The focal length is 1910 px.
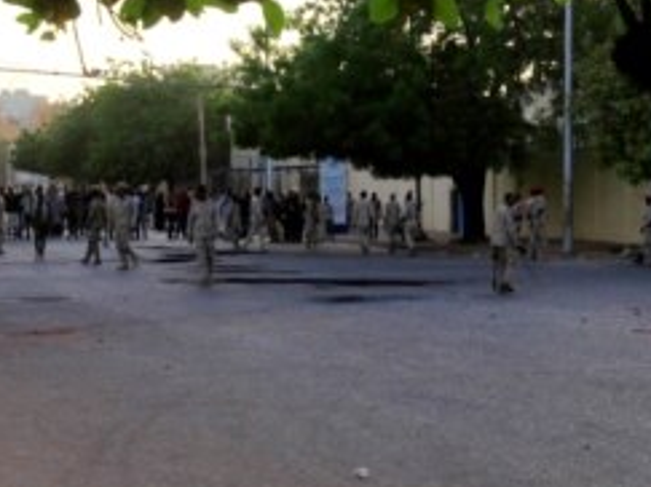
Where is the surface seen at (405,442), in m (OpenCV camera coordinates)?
(0.49, 1.22, 11.65)

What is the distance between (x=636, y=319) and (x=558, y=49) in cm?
2912

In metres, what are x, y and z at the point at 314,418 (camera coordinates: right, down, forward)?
(-0.07, 1.19, 12.93)

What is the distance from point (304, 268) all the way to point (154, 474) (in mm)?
26821

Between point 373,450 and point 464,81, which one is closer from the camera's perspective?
point 373,450

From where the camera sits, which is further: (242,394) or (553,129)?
(553,129)

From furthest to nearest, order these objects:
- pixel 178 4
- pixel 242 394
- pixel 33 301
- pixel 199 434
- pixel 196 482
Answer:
pixel 33 301, pixel 242 394, pixel 199 434, pixel 196 482, pixel 178 4

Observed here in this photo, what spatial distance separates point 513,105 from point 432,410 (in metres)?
38.6

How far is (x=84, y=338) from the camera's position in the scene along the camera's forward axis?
19.9 m

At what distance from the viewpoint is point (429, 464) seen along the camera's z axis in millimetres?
10724

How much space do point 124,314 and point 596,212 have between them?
111ft

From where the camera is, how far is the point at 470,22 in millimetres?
49478

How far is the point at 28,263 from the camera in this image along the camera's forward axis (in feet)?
131

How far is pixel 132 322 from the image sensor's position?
22129 millimetres

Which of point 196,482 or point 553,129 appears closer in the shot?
point 196,482

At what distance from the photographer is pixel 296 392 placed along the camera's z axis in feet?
47.9

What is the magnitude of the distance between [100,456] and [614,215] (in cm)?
4451

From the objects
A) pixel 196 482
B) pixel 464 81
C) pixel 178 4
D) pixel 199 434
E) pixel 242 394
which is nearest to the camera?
pixel 178 4

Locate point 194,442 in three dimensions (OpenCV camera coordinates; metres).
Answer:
(-0.81, 1.23, 11.82)

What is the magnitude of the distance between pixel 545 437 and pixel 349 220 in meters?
59.2

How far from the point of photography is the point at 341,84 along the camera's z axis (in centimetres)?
5052

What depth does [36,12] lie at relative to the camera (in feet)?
18.3

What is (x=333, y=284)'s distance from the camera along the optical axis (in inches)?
1189
